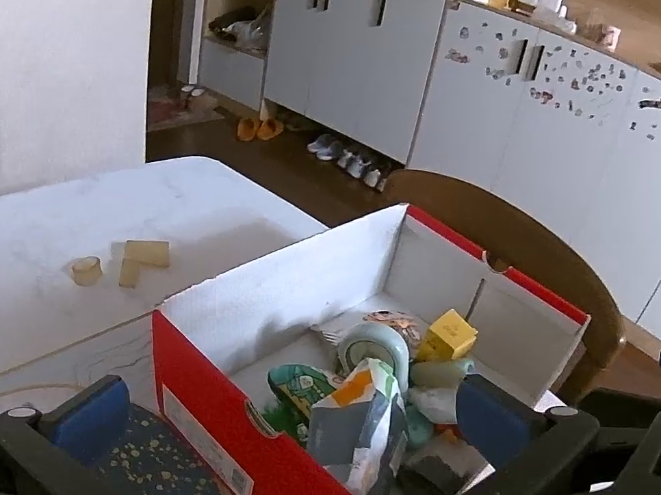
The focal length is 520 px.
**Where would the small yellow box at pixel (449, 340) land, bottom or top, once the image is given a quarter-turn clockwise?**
Bottom.

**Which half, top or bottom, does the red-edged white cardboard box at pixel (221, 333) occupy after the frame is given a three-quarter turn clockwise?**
Bottom.

